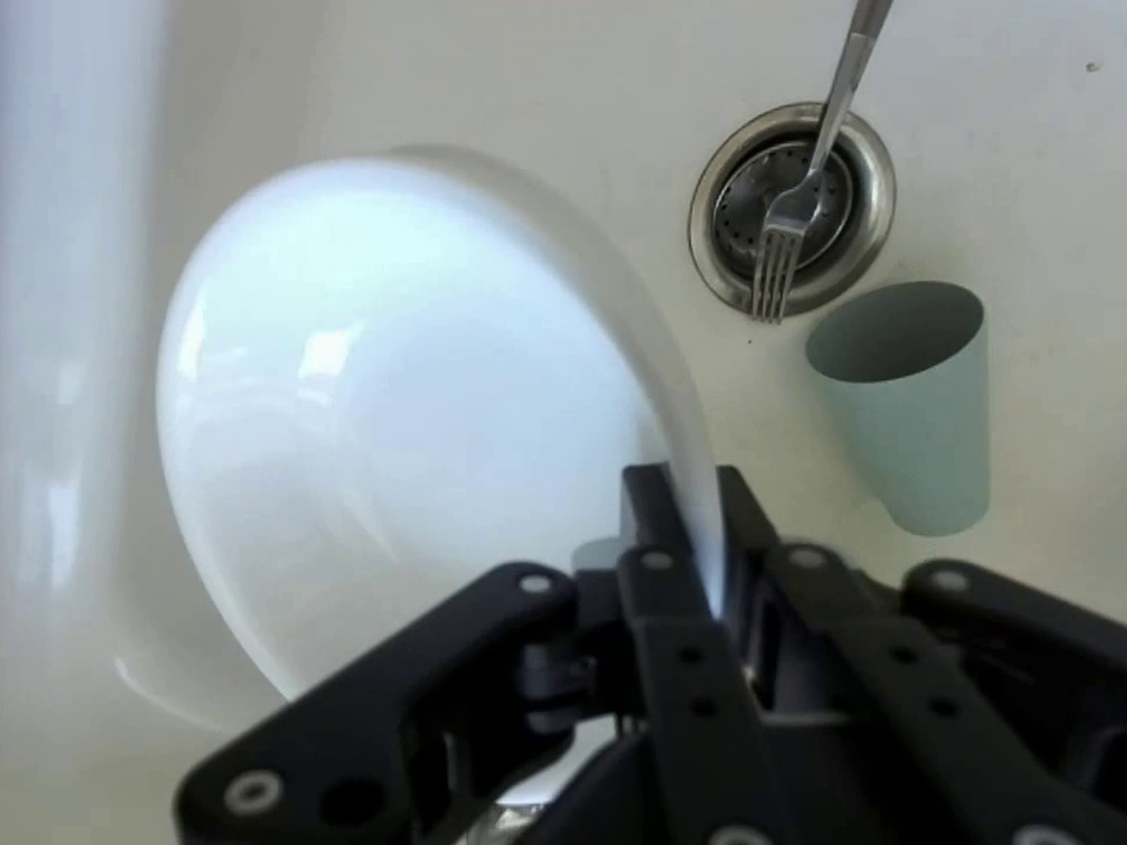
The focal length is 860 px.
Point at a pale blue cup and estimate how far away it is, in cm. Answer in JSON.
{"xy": [895, 350], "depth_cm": 43.8}
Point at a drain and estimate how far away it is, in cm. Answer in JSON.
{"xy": [760, 162], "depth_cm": 43.4}
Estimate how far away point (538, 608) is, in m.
0.115
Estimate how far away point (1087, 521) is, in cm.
53.0
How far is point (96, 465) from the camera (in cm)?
44.2
